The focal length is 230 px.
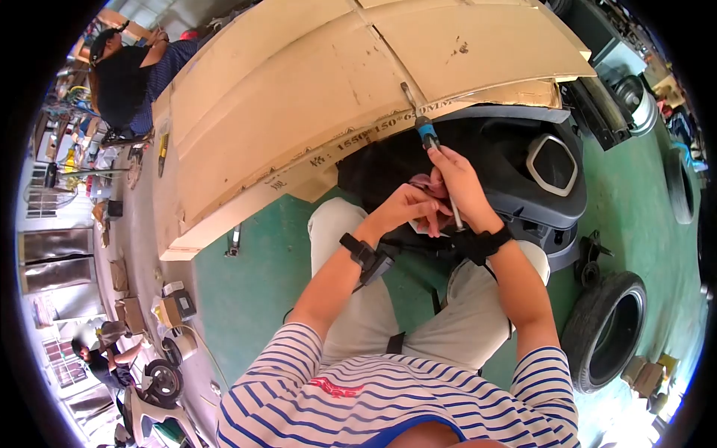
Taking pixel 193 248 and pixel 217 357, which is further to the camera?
pixel 217 357

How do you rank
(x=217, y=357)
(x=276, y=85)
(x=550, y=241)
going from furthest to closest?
(x=217, y=357)
(x=550, y=241)
(x=276, y=85)

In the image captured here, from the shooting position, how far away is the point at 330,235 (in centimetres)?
43.3

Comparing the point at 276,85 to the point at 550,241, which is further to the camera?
the point at 550,241

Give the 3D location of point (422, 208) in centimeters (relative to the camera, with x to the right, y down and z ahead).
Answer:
(8.0, -4.5, 31.8)

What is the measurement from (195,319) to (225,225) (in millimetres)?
988

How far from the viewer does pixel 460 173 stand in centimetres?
27.8

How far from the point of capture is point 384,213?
1.179 ft

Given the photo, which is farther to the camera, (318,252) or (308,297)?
(318,252)

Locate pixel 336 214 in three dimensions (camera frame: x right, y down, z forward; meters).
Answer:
(-0.055, -0.050, 0.434)

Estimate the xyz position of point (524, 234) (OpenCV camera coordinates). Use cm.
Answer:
(50.8, -1.8, 60.9)

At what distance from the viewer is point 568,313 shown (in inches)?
30.22

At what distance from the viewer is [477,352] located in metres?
0.355

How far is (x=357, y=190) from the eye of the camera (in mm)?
648

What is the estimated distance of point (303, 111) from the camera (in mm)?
379

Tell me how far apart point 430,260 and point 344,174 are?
0.406 m

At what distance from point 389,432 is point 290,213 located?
3.107 feet

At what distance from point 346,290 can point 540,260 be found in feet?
1.180

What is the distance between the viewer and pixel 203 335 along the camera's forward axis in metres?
1.111

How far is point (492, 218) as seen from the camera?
0.925 ft

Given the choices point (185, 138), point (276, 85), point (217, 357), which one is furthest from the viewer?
point (217, 357)

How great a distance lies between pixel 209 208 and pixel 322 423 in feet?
1.692

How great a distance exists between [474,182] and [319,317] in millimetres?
314
